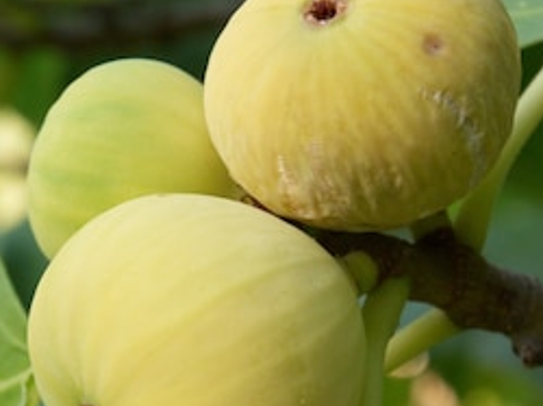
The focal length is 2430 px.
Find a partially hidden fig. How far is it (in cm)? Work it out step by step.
Position in the image: (120, 146)
Edge pixels: (29, 203), (203, 98)
Apparent span = √((203 - 29)² + (203 - 98)²) = 203 px
Physical span ≈ 3.1 cm
Distance from the camera = focal length · physical span / apparent span = 2430 · 3.1 / 203 = 37.1 cm
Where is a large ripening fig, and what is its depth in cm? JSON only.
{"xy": [198, 361], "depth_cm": 33.4}
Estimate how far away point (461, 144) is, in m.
0.346
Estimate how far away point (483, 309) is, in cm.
38.1
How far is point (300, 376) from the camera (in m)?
0.337
